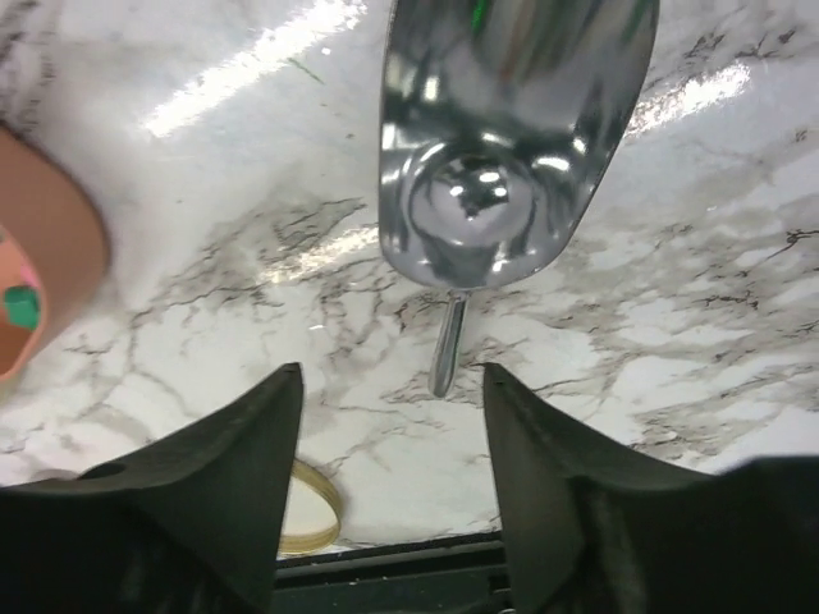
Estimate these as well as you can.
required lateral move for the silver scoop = right
